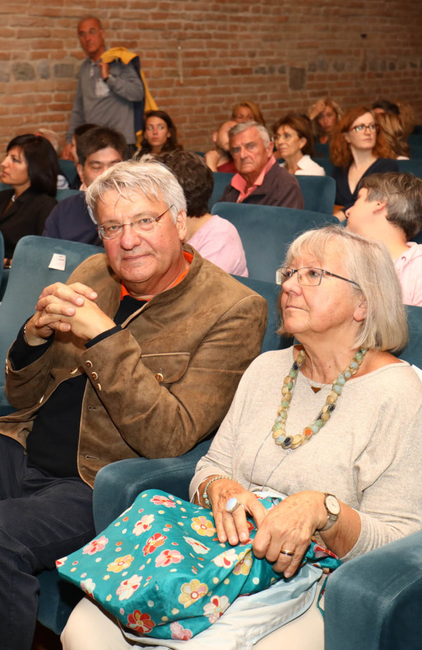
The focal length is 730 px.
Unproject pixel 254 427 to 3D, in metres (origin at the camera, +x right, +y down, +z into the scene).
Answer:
(0.10, 0.23, 1.64)

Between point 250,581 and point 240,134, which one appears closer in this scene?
point 250,581

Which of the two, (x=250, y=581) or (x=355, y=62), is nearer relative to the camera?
(x=250, y=581)

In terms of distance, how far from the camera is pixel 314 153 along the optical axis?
5453 millimetres

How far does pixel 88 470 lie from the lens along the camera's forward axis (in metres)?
1.81

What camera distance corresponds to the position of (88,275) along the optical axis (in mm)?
2094

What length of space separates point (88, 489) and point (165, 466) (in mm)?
243

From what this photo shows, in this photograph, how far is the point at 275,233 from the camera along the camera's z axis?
2.92 m

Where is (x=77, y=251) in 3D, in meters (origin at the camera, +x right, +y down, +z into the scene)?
(-0.48, -0.27, 2.62)

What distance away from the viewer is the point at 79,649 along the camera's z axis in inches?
55.6

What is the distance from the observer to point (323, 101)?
7023 mm

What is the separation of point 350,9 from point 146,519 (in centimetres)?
903

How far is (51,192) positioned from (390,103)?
11.2 ft

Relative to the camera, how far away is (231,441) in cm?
169

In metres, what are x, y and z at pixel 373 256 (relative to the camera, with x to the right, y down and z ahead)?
(0.35, -0.15, 1.58)

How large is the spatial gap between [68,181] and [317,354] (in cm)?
387

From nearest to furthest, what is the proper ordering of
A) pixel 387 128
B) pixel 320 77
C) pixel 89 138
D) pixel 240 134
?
pixel 89 138, pixel 240 134, pixel 387 128, pixel 320 77

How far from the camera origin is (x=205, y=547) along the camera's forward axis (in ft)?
4.52

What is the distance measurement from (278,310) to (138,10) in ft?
19.1

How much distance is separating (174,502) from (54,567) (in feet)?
1.20

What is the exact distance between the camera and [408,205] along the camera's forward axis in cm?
236

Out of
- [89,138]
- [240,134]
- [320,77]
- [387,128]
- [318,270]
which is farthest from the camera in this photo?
[320,77]

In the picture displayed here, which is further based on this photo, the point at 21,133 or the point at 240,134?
the point at 21,133
